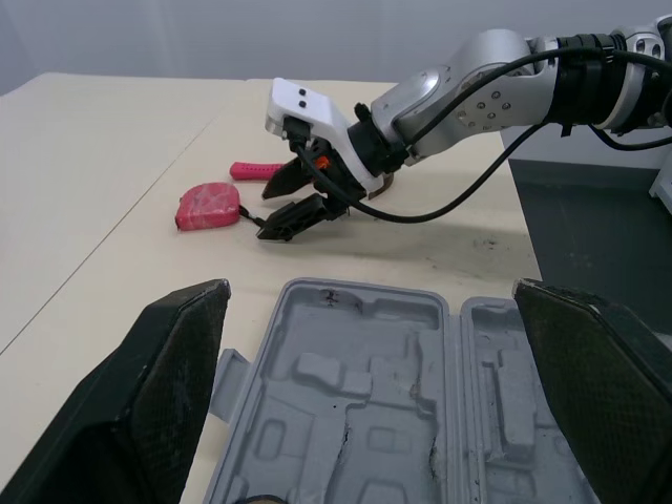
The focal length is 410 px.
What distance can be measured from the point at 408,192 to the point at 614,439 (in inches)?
14.53

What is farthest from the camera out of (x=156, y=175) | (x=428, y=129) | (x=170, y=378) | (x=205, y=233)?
(x=156, y=175)

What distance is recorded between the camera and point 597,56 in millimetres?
254

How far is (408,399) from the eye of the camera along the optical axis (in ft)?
0.809

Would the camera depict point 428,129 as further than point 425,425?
Yes

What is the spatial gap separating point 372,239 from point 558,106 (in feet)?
0.570

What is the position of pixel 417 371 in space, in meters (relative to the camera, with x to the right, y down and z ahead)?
(0.051, 0.074, 0.260)

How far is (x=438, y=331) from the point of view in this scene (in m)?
0.274

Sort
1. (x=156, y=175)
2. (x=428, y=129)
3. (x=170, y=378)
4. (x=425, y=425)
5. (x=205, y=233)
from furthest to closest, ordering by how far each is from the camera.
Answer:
(x=156, y=175) > (x=205, y=233) > (x=428, y=129) > (x=425, y=425) > (x=170, y=378)

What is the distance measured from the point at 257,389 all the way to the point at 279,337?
1.74 inches

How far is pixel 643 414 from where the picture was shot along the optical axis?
0.201 feet

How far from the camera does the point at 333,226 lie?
0.387m

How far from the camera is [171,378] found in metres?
0.067

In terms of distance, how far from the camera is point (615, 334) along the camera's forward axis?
6.8cm

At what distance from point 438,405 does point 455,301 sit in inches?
3.83

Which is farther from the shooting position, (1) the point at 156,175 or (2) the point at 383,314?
(1) the point at 156,175

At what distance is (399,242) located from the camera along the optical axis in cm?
36.7

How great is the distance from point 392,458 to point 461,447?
3.7cm

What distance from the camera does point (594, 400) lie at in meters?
0.072

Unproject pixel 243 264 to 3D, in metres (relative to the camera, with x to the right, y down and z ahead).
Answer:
(-0.079, 0.009, 0.352)

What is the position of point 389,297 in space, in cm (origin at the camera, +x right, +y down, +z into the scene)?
(3.7, 3.2, 29.5)

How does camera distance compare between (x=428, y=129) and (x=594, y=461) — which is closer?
(x=594, y=461)

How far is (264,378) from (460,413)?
0.385ft
